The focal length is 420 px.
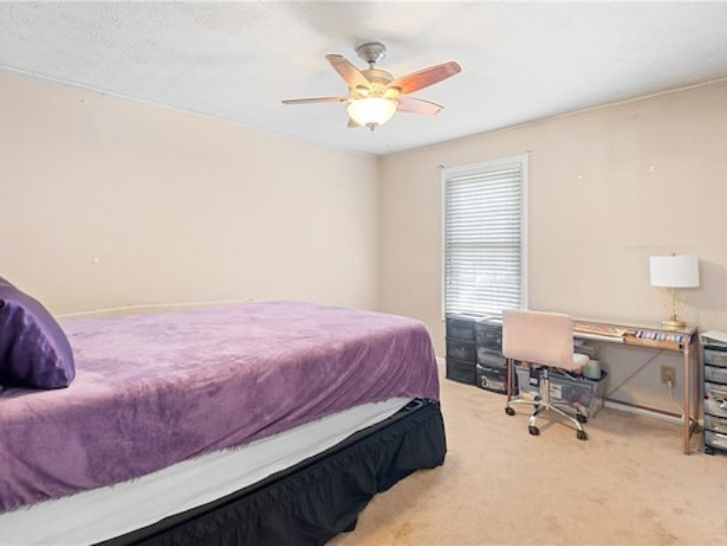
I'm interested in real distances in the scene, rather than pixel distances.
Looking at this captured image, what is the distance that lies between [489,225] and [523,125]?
3.27 ft

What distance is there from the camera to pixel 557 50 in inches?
102

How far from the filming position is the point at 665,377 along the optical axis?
3.42 meters

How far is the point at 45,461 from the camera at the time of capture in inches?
46.4

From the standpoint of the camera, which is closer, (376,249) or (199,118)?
(199,118)

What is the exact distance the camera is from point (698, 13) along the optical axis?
7.33 feet

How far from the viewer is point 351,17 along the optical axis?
7.07ft

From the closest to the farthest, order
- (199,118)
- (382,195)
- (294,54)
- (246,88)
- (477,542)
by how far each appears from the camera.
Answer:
(477,542) → (294,54) → (246,88) → (199,118) → (382,195)

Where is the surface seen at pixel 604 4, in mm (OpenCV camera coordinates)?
(1162, -1304, 2138)

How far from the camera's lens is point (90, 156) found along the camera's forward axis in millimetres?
3011

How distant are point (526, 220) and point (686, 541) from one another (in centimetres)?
274

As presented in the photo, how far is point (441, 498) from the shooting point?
7.51ft

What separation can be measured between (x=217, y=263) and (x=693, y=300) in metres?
3.81

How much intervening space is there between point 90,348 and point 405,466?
1782 millimetres

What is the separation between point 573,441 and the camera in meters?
3.02

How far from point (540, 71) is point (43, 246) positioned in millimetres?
3613

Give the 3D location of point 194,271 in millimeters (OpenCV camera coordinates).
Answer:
(-1496, -13, 3620)

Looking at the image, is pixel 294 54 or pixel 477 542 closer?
pixel 477 542

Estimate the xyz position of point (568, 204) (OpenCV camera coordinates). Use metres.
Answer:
(1.81, -0.61, 3.90)

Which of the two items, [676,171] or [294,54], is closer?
[294,54]

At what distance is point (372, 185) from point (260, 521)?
422 centimetres

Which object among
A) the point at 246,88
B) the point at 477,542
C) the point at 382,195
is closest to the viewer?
the point at 477,542

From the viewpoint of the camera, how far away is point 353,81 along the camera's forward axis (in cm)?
229
